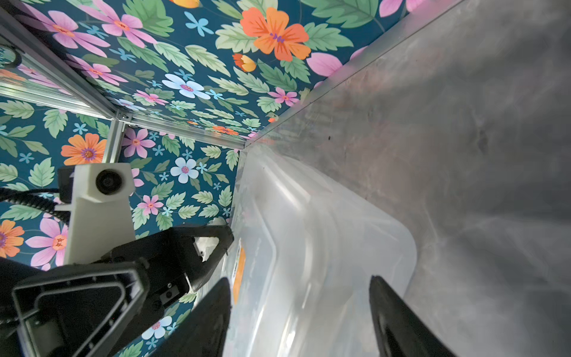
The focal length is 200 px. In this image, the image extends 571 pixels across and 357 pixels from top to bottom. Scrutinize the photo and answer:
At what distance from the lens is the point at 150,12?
0.768 ft

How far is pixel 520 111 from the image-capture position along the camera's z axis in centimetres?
9.1

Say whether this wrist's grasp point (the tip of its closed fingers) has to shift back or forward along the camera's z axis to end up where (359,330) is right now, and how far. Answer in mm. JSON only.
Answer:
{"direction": "forward", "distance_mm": 53}

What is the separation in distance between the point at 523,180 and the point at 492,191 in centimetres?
1.1

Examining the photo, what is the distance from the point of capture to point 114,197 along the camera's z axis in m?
0.17

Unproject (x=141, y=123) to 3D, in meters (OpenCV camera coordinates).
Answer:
(-0.499, -0.153, 0.651)

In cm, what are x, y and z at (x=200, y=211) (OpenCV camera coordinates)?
(-35.7, 13.2, 76.1)

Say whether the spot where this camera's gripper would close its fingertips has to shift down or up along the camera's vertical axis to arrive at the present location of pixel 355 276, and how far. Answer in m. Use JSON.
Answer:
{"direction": "down", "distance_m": 0.026}

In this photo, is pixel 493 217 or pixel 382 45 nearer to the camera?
pixel 493 217

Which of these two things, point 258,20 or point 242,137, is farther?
point 242,137

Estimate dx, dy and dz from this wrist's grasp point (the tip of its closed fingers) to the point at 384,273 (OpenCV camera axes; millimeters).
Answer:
(62, 14, 43)

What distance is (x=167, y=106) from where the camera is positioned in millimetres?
529

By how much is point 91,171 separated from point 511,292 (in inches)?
10.70

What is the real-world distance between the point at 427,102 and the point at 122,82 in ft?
1.83

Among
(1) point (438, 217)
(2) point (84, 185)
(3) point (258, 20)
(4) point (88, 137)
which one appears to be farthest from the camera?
(4) point (88, 137)

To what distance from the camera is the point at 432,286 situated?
0.364 ft

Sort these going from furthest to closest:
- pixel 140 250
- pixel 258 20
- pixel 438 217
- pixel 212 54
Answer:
pixel 212 54, pixel 258 20, pixel 140 250, pixel 438 217

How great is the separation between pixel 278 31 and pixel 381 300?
0.807 feet

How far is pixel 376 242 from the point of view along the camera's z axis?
5.84 inches

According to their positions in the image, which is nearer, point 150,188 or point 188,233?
point 188,233

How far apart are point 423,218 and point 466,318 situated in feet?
0.15

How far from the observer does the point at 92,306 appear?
12.3 centimetres

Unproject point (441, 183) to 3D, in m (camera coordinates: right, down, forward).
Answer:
(0.085, 0.005, 0.116)

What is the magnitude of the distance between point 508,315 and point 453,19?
0.16 meters

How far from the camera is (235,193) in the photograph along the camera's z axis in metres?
0.76

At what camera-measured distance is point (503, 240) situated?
0.09 meters

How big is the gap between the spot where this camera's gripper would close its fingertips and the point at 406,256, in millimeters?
77
